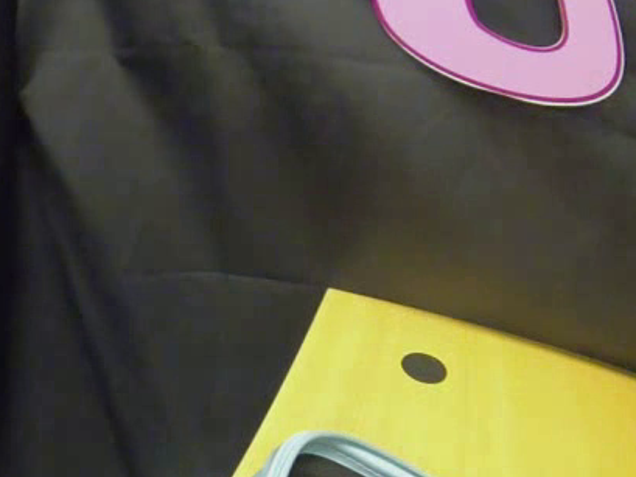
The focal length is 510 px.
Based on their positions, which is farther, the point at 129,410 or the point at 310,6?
the point at 129,410

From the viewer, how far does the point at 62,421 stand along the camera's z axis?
0.619 meters

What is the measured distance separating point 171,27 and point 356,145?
234 mm

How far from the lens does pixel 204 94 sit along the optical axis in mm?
514

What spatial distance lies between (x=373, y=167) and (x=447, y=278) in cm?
15.5

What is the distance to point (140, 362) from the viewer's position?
2.198 ft

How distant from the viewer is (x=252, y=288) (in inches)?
23.51

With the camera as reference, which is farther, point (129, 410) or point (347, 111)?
point (129, 410)

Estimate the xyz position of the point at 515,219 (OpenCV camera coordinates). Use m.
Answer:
(0.214, -0.035, 0.505)

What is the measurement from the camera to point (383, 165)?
51.4 centimetres

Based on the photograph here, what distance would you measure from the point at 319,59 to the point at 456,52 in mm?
138

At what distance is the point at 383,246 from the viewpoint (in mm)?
551

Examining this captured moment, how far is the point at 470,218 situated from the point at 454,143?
87 mm

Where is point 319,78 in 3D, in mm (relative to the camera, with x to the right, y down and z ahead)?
(16, -182, 488)

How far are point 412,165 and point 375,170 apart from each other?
0.132ft

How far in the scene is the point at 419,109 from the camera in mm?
481

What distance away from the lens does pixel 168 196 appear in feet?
1.877

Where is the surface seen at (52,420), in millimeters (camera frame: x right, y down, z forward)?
(-384, 302, 606)

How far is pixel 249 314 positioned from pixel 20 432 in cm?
40.2

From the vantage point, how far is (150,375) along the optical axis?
0.677 meters
